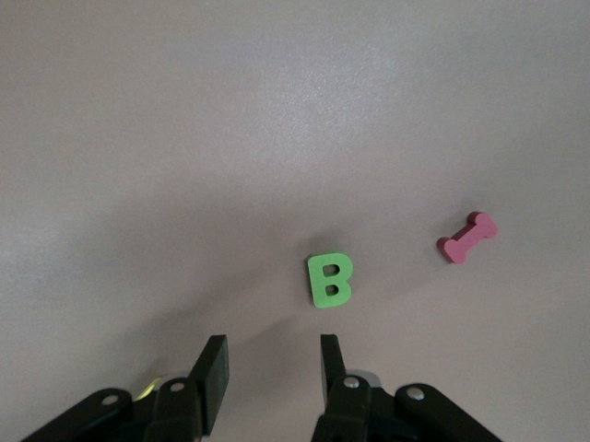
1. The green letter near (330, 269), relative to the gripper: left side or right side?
Right
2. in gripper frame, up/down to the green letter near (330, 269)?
Up by 28 millimetres
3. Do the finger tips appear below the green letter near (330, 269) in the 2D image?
Yes
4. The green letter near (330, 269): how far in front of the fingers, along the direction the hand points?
Approximately 44 millimetres
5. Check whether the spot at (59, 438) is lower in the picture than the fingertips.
Yes
